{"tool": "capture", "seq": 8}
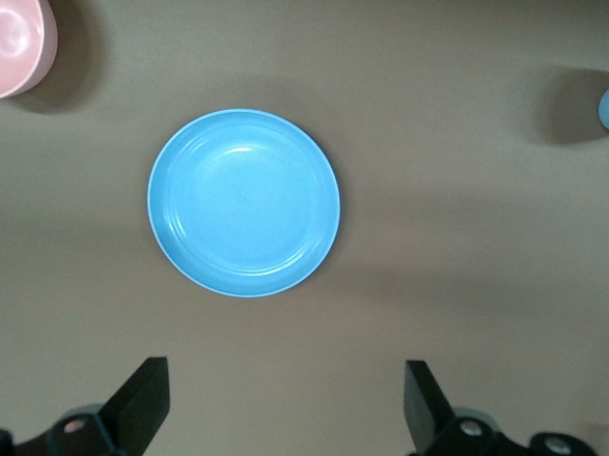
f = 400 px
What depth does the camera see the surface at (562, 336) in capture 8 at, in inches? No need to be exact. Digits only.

18

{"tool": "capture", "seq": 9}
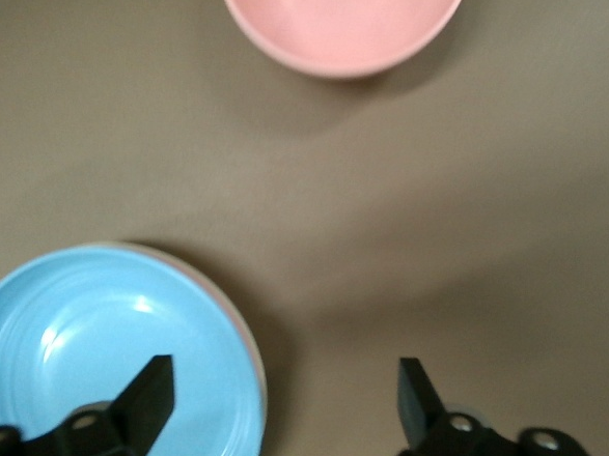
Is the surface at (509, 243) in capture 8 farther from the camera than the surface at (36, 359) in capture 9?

Yep.

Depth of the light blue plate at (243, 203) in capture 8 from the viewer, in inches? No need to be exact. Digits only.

17

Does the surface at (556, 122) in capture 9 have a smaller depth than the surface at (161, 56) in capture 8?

Yep.

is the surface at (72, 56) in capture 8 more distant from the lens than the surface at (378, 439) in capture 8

Nope.

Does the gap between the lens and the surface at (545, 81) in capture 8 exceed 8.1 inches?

Yep.

